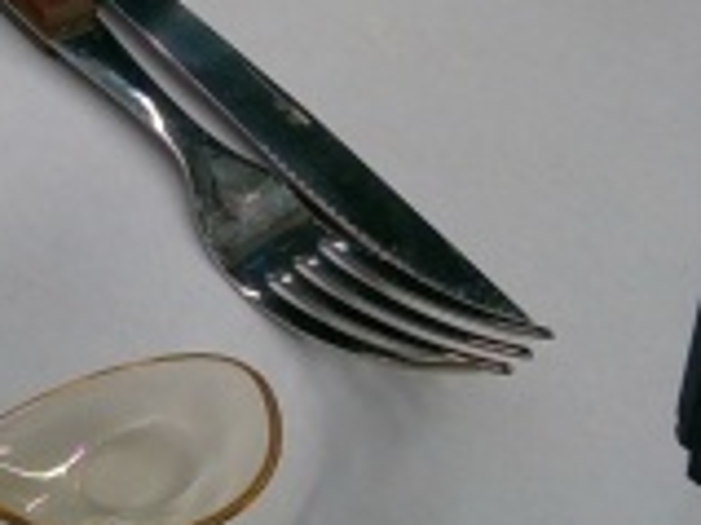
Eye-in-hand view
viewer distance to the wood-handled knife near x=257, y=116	18.3 cm
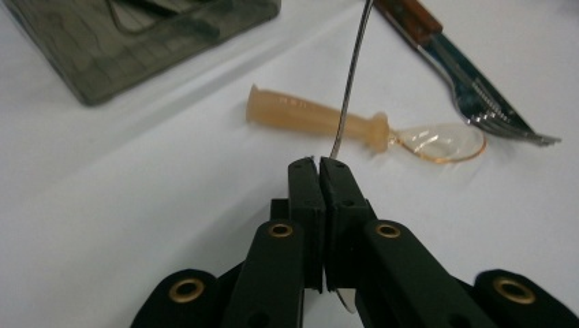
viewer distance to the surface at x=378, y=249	6.5 cm
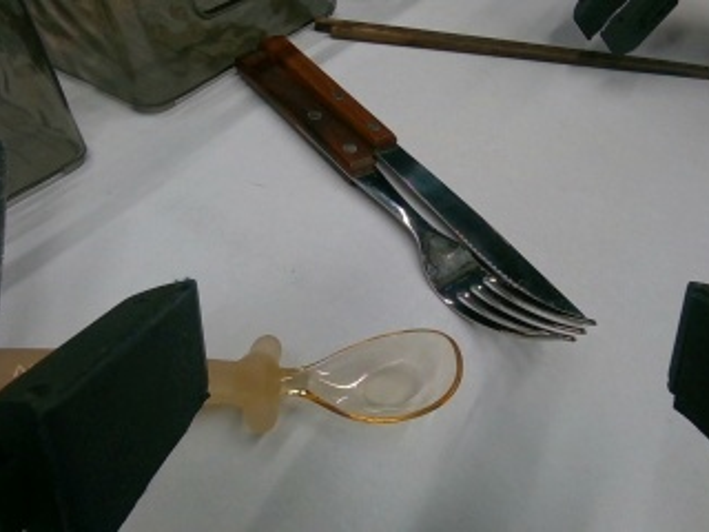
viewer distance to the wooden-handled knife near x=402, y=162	20.1 cm
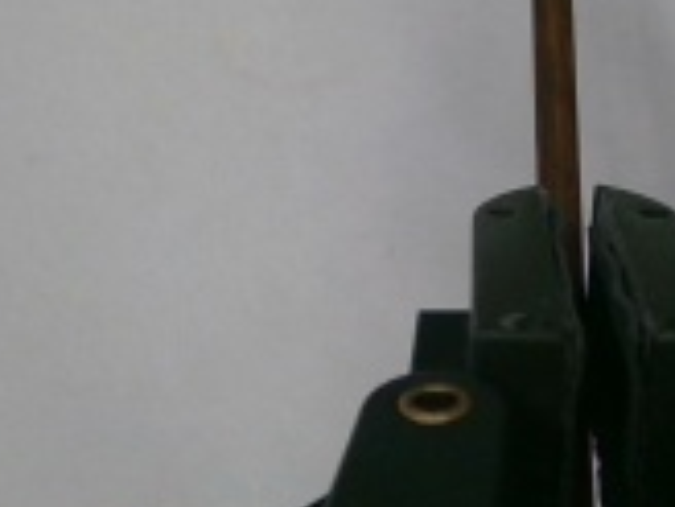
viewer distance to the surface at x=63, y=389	16.1 cm
